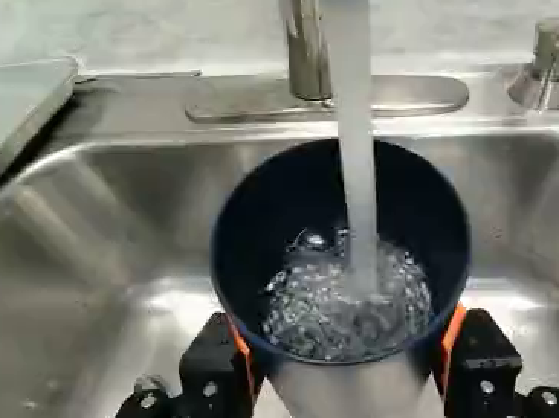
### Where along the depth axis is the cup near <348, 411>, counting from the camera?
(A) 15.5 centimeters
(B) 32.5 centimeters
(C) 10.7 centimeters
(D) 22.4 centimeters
(C)

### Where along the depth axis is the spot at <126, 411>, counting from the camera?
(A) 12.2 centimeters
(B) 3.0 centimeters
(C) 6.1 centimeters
(A)

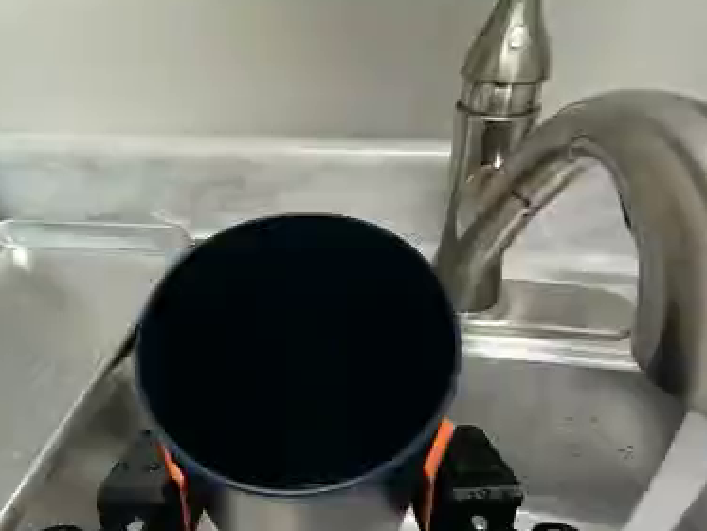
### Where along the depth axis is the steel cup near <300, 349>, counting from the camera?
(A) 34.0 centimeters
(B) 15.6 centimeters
(B)

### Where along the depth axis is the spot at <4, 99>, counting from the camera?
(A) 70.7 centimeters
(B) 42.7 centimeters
(B)

